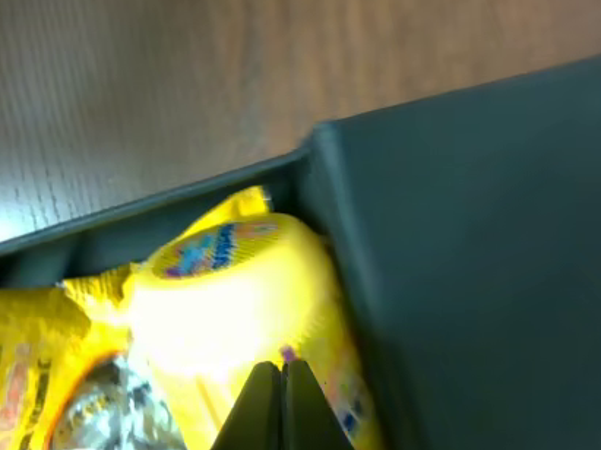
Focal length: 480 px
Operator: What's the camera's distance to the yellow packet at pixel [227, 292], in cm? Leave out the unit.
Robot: 11.5
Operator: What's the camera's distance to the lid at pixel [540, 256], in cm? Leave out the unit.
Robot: 14.7
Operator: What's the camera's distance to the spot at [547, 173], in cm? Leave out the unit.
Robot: 15.1
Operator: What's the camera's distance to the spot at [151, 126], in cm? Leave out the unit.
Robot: 18.9
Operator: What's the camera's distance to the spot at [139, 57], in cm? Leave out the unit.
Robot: 18.6
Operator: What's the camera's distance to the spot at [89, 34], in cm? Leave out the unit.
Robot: 18.4
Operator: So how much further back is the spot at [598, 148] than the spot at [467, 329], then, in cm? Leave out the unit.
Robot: 3.3
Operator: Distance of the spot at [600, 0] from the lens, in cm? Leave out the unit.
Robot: 19.9
